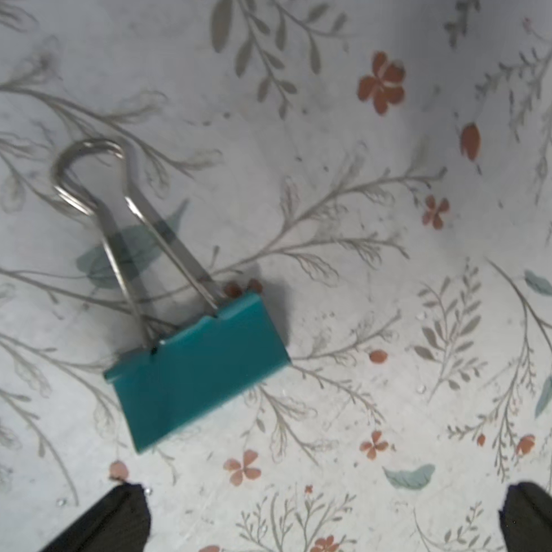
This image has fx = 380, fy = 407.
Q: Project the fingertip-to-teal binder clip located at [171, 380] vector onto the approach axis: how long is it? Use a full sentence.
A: Counting only the direction the gripper points, the teal binder clip located at [171, 380] is ahead of the jaw tips by 1.0 inches.
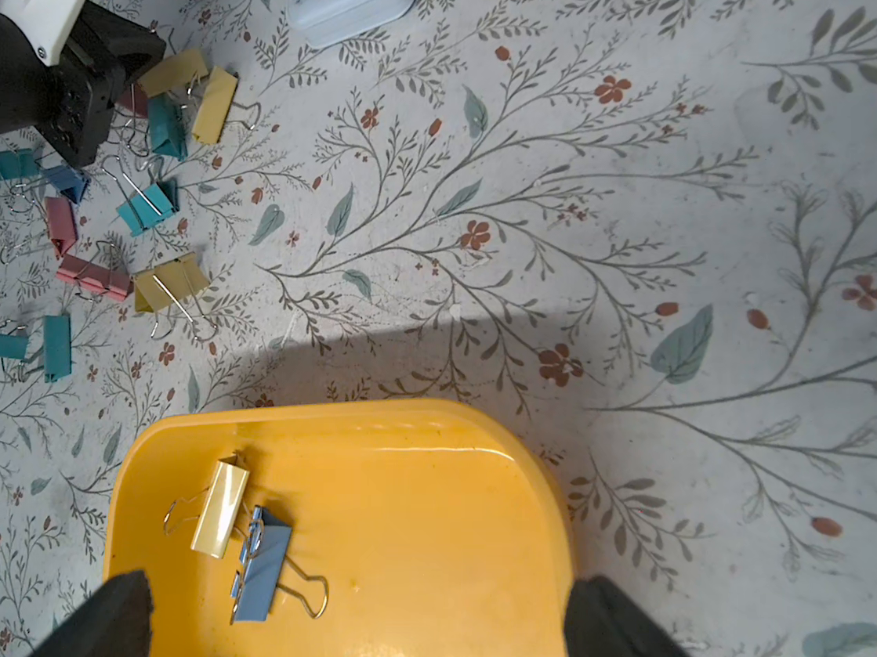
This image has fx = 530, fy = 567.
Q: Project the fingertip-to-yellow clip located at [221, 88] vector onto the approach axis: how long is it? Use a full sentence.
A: Counting only the direction the gripper points, the yellow clip located at [221, 88] is ahead of the jaw tips by 14.5 inches.
